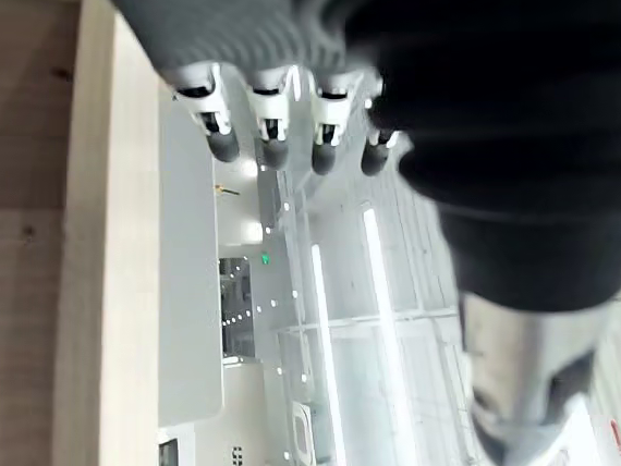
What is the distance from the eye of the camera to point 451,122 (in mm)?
55

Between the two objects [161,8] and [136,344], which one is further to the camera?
[136,344]

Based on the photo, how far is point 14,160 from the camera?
0.137m

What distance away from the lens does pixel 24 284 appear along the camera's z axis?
0.422ft

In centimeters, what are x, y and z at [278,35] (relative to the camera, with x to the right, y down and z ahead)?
(-0.6, -3.7, 6.3)

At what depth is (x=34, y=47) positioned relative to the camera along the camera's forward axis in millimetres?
147

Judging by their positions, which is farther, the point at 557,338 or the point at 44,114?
the point at 44,114

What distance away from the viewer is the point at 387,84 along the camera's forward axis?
0.060 m

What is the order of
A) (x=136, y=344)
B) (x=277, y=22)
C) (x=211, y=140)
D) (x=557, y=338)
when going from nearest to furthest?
(x=277, y=22)
(x=557, y=338)
(x=136, y=344)
(x=211, y=140)

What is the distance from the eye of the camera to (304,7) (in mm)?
56

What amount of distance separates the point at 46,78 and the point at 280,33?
14.1 cm

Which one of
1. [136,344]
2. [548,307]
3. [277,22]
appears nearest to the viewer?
[277,22]

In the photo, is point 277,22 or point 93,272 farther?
point 93,272

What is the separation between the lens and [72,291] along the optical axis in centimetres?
12.0

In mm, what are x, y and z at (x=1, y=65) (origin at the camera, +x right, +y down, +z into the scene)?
(-132, -72, 143)

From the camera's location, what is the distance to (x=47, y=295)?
131mm

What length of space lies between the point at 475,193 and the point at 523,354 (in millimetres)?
83

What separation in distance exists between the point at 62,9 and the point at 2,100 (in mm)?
50

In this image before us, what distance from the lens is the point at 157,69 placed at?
0.252 feet

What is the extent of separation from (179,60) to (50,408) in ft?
0.426

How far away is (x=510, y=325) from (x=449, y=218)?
0.209ft

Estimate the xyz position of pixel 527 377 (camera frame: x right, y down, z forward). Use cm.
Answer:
(7.6, 5.0, 11.4)
